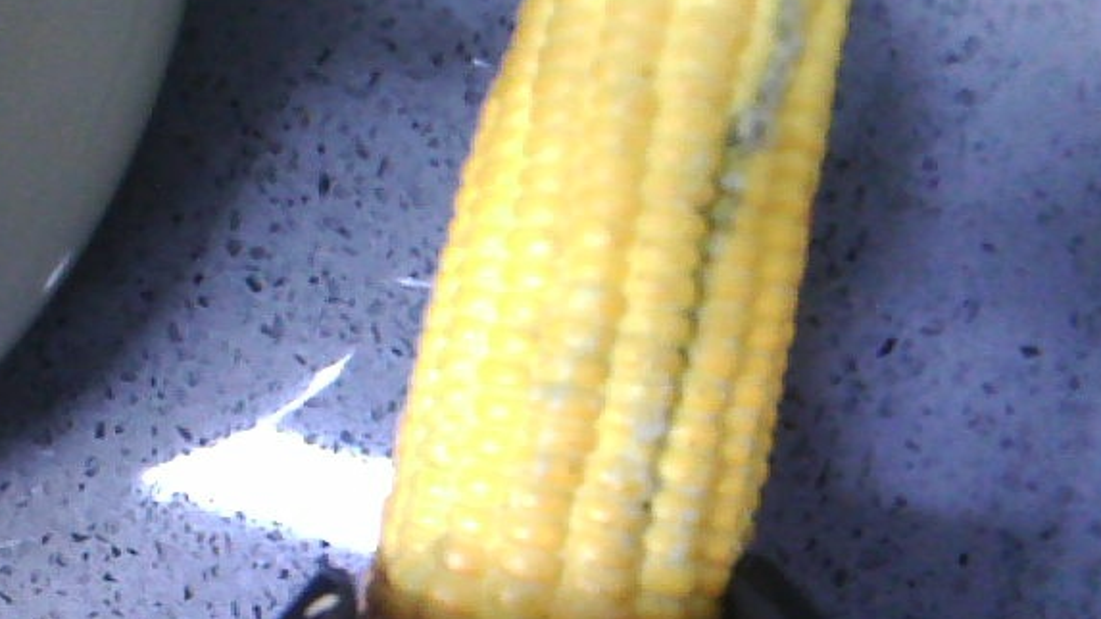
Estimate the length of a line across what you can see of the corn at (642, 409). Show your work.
Real size ≈ 4.0 cm
Opposite edges: (417, 365), (769, 434)
Size in the image = sqrt((769 - 417)^2 + (434 - 365)^2) = 359 px
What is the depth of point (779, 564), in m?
0.142
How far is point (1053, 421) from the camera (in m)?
0.138
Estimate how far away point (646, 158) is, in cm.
9.8
